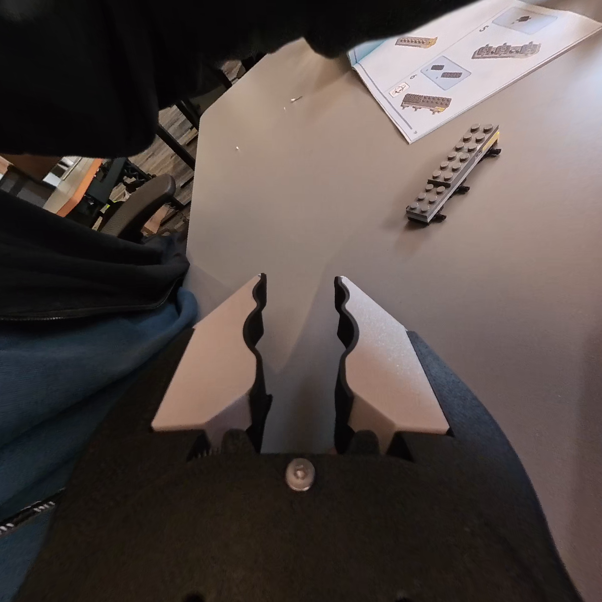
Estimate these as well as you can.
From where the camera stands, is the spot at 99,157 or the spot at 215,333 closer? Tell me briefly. The spot at 215,333, I think.
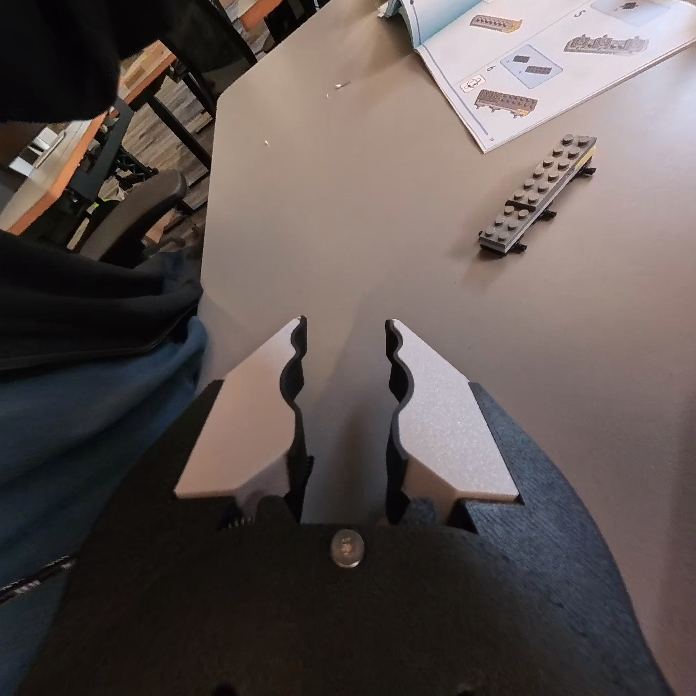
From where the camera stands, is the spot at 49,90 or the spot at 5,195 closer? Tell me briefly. The spot at 49,90, I think.
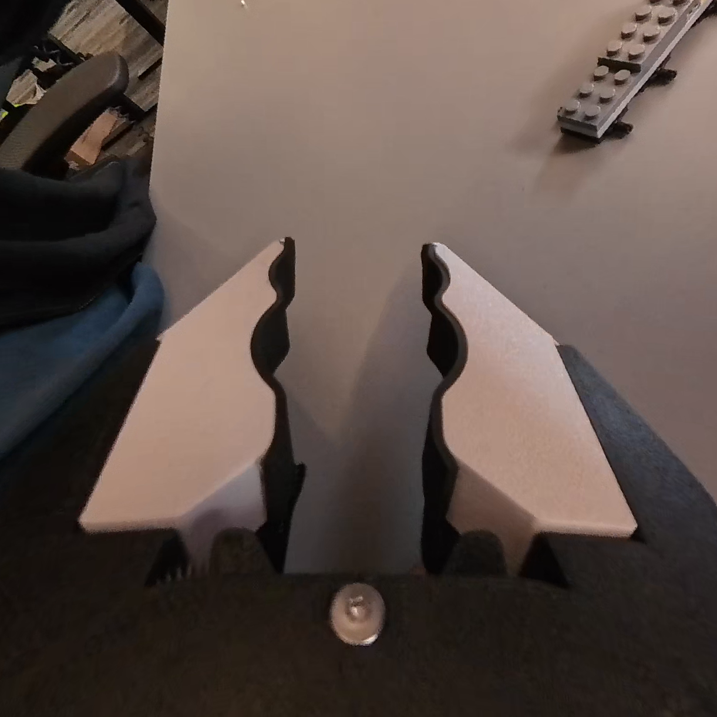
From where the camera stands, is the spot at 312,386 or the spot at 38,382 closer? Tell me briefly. The spot at 312,386, I think.
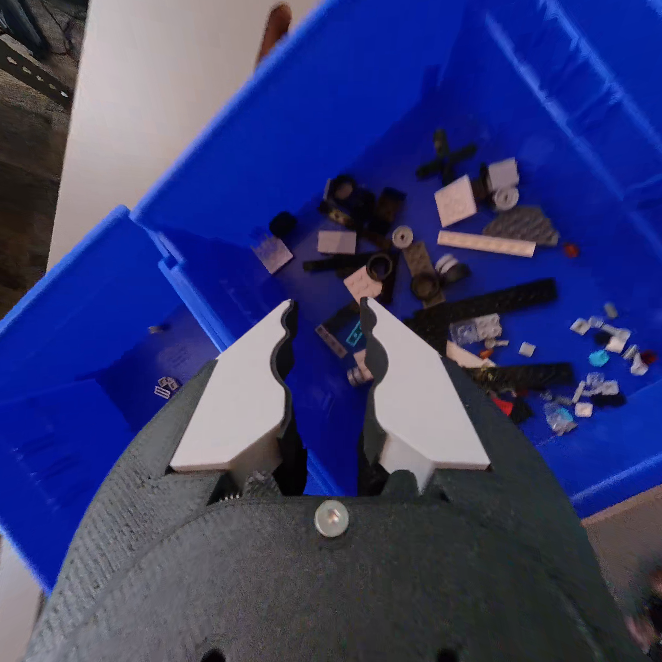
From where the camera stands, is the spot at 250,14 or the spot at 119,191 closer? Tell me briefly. The spot at 250,14, I think.
